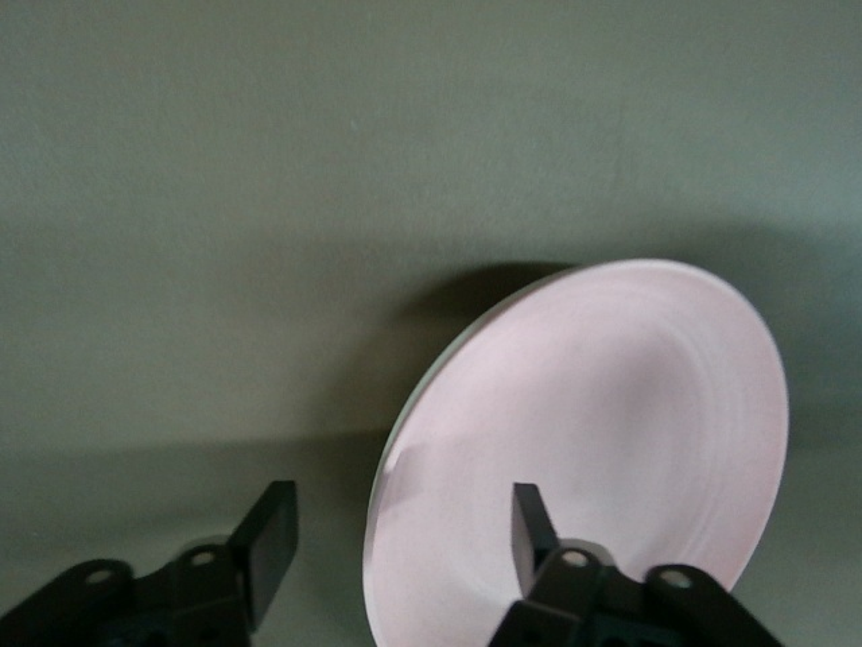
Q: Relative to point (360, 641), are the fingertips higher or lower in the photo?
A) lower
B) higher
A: B
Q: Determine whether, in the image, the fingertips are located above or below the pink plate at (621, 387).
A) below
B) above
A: A
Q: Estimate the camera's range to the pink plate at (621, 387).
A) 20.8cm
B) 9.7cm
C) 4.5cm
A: A
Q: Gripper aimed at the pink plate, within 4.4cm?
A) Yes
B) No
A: B
